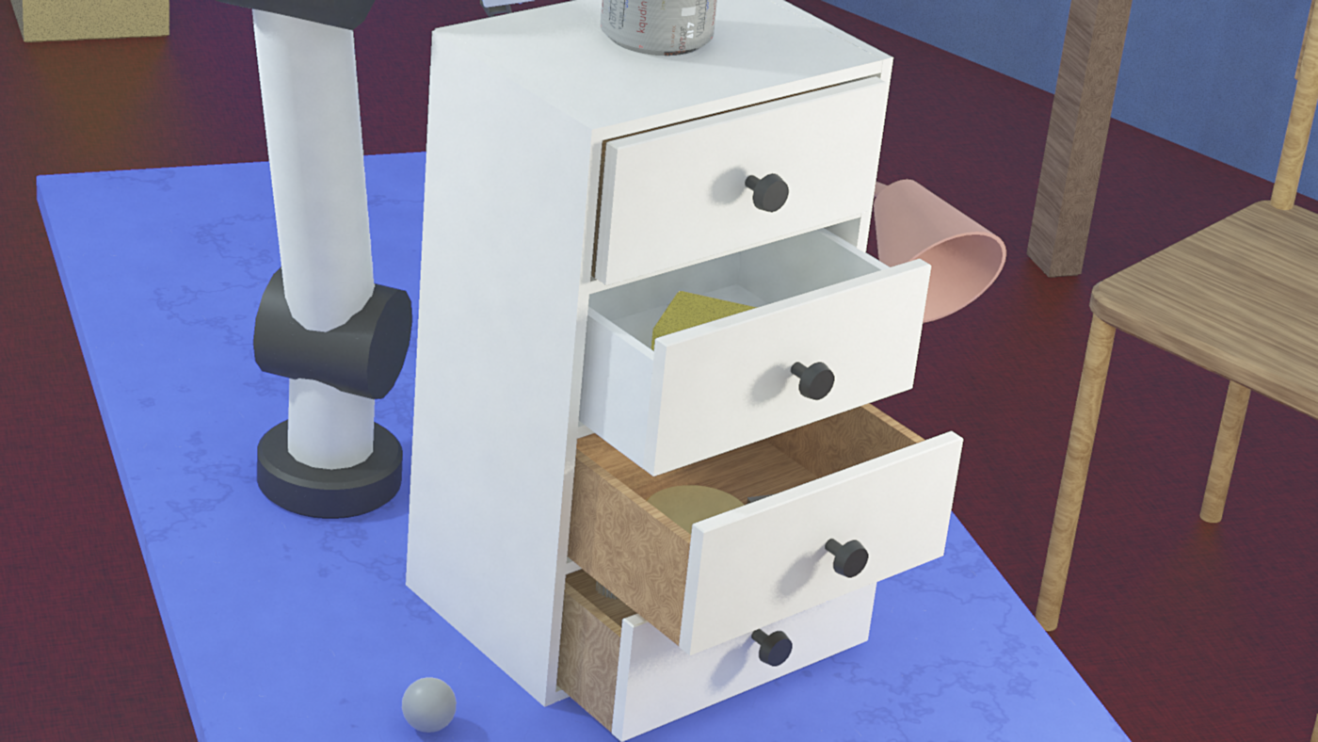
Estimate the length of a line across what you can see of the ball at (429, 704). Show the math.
Real size ≈ 3.9 cm
Endpoints: (402, 704), (456, 704)
Size in the image = 456 - 402 = 54 px
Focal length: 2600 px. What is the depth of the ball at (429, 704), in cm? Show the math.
Depth = focal length × real size / size in the image = 2600 × 3.9 / 54 = 187.8 cm
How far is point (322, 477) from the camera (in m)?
2.122
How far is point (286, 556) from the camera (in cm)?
208.0
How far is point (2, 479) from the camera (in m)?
3.267
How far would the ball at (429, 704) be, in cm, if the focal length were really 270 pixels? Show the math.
Depth = focal length × real size / size in the image = 270 × 3.9 / 54 = 19.5 cm
